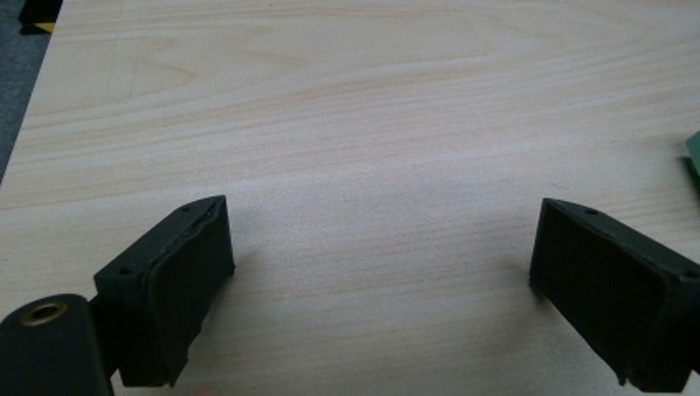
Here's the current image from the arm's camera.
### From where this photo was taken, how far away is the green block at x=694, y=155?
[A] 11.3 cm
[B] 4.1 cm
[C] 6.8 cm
A

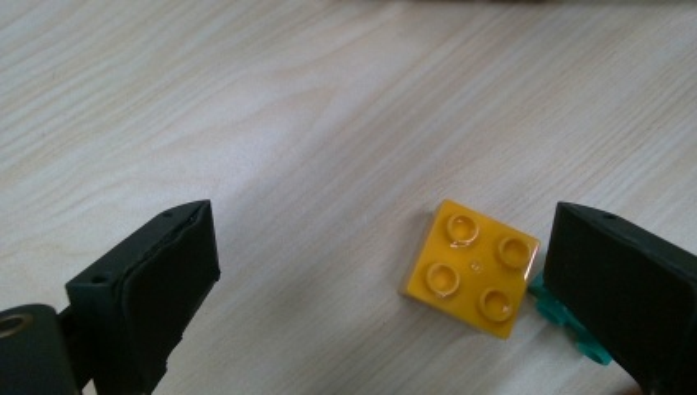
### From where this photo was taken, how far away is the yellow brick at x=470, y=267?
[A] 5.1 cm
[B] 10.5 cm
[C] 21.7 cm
B

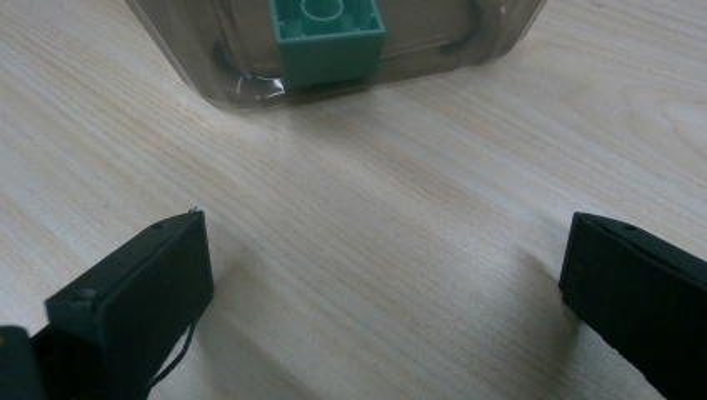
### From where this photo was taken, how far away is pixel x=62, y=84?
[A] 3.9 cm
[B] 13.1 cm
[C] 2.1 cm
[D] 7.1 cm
B

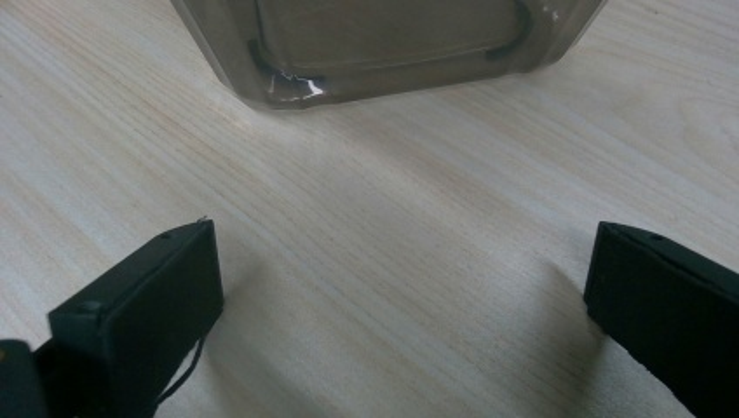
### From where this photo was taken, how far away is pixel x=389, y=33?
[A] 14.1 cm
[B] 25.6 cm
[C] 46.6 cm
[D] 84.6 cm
A

